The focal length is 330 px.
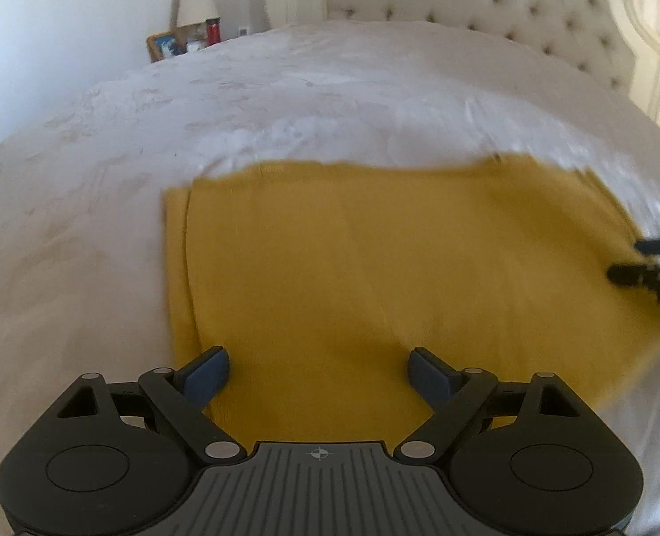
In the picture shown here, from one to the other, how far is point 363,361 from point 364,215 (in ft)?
0.346

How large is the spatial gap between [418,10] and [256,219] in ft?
4.079

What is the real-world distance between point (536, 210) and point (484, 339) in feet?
0.497

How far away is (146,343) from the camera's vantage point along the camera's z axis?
0.153 meters

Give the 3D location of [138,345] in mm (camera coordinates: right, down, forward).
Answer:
(-102, 40, 153)

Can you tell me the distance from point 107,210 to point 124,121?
262mm

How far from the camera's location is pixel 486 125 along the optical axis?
0.427 metres

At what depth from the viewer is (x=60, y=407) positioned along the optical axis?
0.203 feet

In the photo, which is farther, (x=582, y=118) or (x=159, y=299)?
(x=582, y=118)

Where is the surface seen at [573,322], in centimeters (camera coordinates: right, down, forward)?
(15.6, 3.3, 16.9)

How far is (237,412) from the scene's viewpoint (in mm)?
130

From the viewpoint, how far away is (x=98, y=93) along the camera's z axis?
49.0cm

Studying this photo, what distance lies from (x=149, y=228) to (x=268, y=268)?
0.336 feet

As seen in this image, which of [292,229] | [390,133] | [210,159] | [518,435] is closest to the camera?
[518,435]

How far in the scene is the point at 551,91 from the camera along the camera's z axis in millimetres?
629

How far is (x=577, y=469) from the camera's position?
1.77 inches

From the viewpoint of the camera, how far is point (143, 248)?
0.198 meters

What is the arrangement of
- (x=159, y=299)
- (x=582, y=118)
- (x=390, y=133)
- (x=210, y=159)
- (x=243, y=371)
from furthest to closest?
(x=582, y=118) > (x=390, y=133) > (x=210, y=159) > (x=159, y=299) > (x=243, y=371)

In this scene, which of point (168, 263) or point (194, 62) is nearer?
point (168, 263)

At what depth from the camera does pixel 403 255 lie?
197 millimetres

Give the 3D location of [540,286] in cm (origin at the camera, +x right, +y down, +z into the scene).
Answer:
(13.8, 1.1, 18.7)

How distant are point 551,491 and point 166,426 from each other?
89 mm
